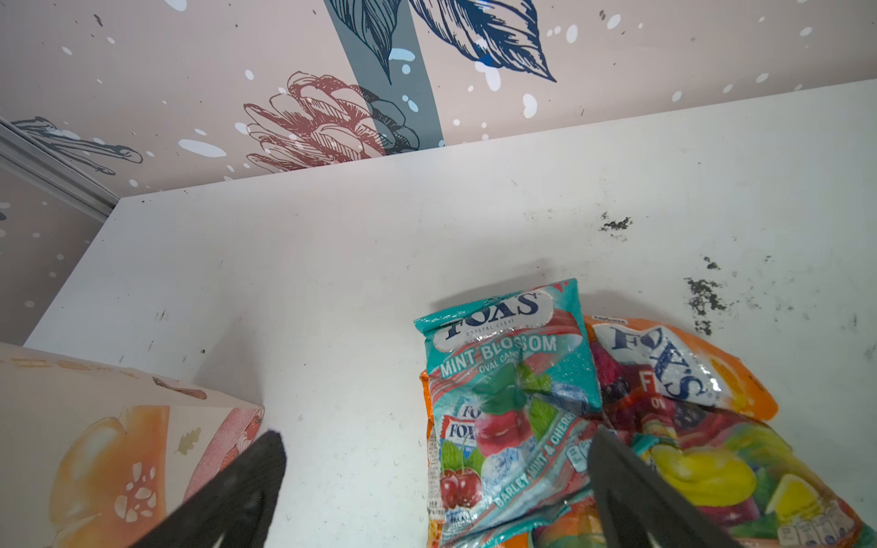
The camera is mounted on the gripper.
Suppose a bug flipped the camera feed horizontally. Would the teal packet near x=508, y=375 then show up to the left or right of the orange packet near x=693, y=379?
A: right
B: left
A

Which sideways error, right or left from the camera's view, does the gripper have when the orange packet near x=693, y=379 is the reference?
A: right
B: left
B

